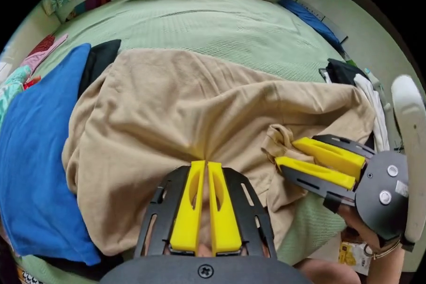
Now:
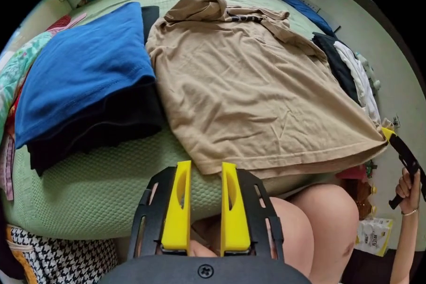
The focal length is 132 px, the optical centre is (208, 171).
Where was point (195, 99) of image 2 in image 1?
hidden
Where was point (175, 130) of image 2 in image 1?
hidden
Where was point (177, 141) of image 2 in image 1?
hidden
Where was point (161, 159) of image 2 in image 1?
hidden
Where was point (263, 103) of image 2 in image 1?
hidden
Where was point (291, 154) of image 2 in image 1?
hidden
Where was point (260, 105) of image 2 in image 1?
hidden
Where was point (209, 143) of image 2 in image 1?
hidden
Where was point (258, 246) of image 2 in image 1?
on the gripper
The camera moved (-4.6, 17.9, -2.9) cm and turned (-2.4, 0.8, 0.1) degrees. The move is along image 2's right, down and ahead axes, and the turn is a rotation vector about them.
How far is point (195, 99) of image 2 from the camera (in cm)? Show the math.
Match in image 1: hidden, so can't triangulate
Estimated depth ≈ 18.1 cm
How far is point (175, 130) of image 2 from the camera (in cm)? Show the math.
Match in image 1: hidden, so can't triangulate
Estimated depth ≈ 17.3 cm
